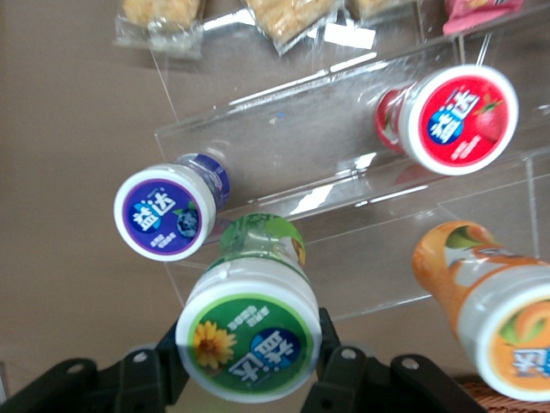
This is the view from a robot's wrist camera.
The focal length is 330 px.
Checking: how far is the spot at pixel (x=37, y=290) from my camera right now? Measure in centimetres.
39.4 centimetres
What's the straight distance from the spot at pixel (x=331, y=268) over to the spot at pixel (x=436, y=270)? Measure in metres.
0.197 metres
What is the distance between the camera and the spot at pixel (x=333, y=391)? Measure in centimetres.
7.9 centimetres
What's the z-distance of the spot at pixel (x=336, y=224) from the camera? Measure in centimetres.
35.8 centimetres
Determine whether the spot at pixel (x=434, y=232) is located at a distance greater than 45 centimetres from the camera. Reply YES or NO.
NO
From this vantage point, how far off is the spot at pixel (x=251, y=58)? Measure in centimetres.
31.8 centimetres
